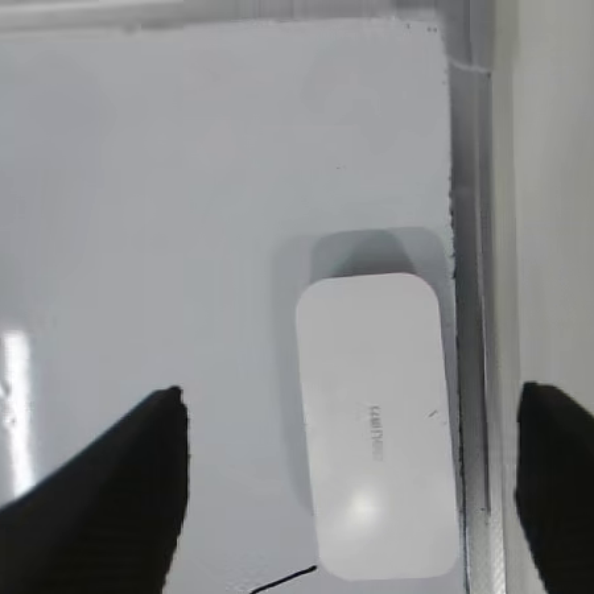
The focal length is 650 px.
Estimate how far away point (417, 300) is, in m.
0.271
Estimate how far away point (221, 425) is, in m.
0.311
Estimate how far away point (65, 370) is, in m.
0.316
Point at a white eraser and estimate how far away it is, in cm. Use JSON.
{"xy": [368, 329], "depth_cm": 27.2}
